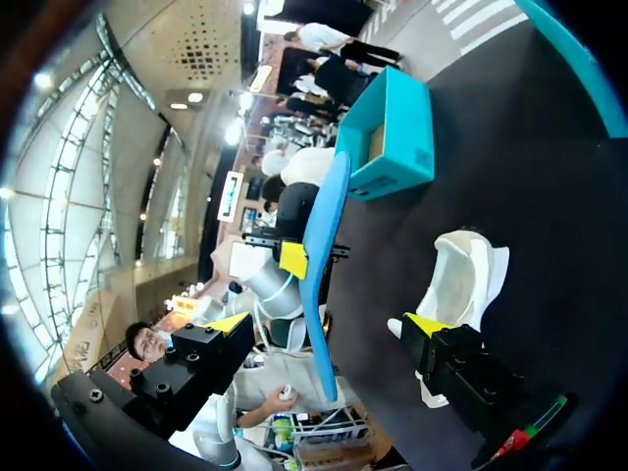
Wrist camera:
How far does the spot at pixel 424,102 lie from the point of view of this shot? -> Close to 40.2cm.
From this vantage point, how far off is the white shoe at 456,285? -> It's about 25.7cm away.
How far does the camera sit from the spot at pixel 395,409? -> Looks like 35.1cm.
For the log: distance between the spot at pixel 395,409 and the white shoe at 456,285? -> approx 35.1cm
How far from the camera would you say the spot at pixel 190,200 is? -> The depth is 554.3cm.
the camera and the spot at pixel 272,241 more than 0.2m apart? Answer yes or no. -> yes
